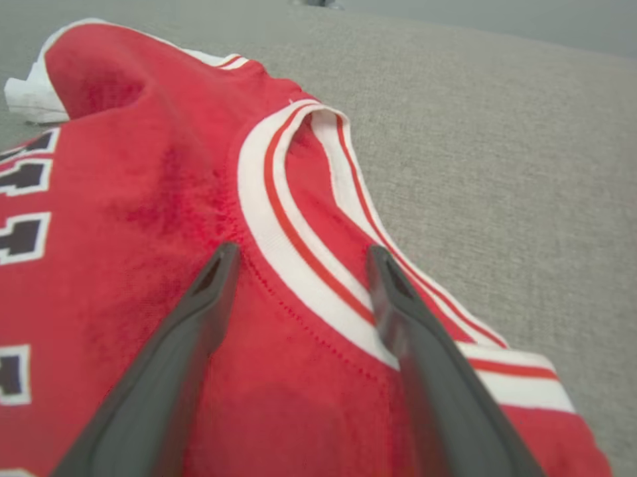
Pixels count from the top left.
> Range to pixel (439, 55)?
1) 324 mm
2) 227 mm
2
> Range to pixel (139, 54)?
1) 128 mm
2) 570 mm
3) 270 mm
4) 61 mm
1
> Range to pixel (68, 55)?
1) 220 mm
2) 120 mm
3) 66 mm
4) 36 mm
2
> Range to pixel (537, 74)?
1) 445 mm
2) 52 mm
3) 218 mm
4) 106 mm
3
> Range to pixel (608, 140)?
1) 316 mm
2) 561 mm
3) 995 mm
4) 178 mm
4
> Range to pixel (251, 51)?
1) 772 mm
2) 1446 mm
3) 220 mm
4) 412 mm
3
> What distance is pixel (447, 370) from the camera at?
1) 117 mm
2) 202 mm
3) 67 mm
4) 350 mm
3
